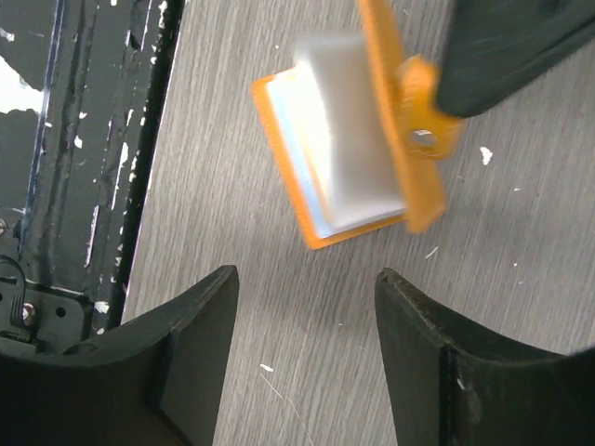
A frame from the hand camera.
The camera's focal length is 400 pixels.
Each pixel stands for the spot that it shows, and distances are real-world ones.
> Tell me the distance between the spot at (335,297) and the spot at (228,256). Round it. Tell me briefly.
Around 3 in, point to point.
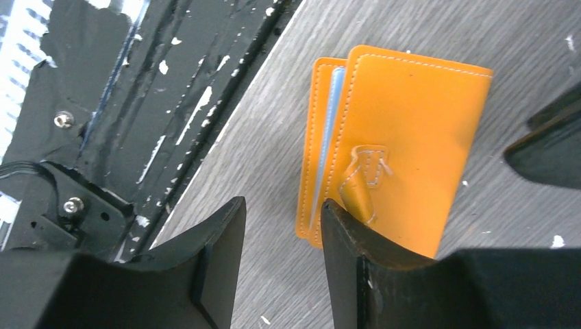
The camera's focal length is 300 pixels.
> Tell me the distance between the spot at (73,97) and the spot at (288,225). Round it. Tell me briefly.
Around 6 in, point to point.
